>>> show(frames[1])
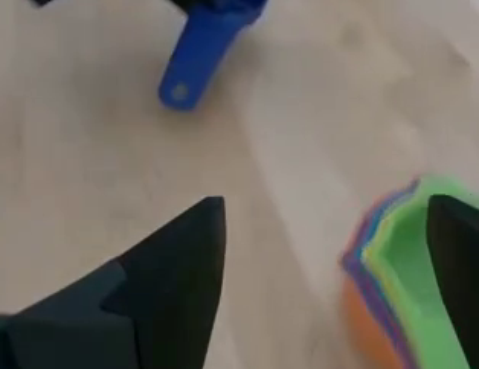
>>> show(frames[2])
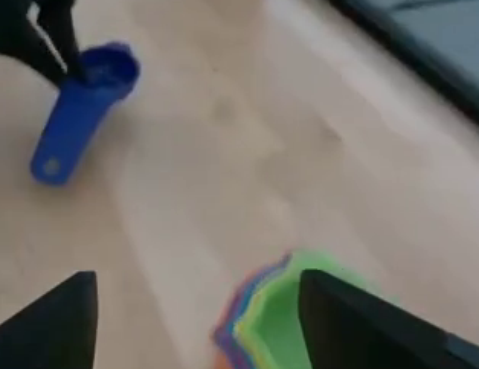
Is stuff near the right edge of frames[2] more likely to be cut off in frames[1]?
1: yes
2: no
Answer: 1
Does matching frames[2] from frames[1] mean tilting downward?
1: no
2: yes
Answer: 1
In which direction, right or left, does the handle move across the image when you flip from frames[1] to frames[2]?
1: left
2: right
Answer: 1
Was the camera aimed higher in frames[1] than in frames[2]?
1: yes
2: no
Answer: 2
